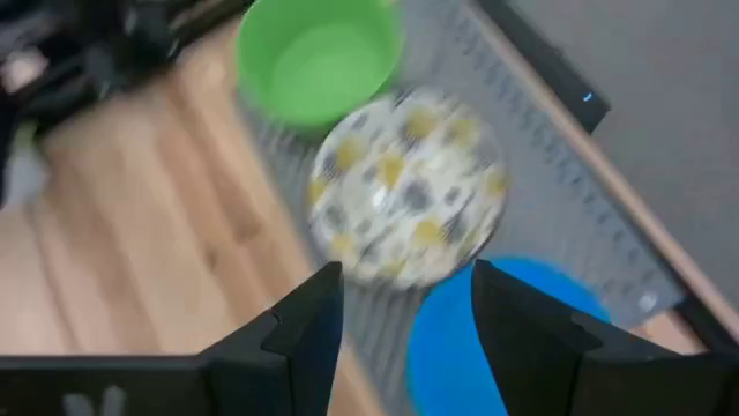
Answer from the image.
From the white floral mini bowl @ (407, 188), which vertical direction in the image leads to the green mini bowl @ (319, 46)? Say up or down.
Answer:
up
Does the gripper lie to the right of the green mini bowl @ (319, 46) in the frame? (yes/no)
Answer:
yes
